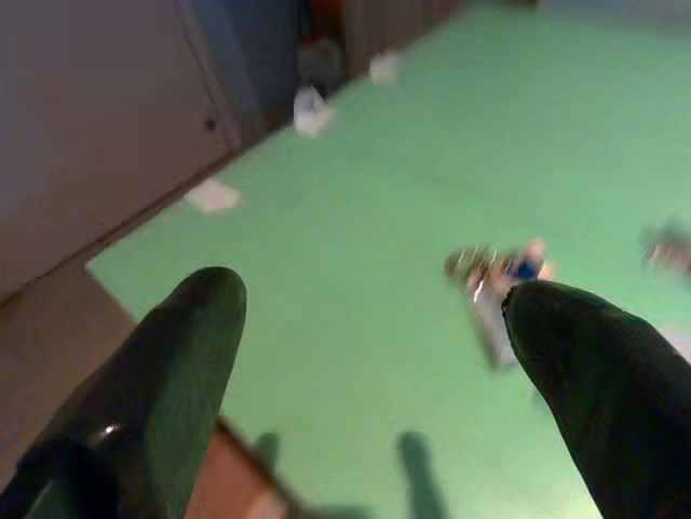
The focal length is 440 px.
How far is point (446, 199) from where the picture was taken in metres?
0.360

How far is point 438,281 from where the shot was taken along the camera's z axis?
12.10 inches

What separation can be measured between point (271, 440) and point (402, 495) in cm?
7.8

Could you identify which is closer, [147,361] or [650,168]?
[147,361]

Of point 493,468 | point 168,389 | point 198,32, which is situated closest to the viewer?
point 168,389

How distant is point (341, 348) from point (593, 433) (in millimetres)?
218

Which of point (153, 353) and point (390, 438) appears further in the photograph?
point (390, 438)

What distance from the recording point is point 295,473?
241 mm

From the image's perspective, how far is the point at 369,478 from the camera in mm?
235

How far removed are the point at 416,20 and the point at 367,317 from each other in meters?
0.774

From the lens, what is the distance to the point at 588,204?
0.338 metres

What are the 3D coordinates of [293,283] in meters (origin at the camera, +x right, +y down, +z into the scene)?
(-0.041, 0.017, 0.323)

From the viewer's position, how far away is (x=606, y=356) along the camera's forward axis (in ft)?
0.230

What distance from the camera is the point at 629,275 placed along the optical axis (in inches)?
11.58

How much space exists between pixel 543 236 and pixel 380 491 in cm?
20.9

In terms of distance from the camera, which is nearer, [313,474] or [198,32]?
[313,474]

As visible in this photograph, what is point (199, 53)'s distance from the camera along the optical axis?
1.053 m

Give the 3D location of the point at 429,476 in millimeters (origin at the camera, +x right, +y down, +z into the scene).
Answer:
(42, 113, 232)

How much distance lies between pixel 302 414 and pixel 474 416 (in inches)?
3.89

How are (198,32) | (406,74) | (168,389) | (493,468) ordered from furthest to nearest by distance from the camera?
(198,32) → (406,74) → (493,468) → (168,389)

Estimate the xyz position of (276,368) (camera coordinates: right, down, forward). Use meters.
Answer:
(-0.046, 0.068, 0.281)

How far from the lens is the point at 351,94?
487mm

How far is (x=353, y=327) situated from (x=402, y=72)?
34.2 cm
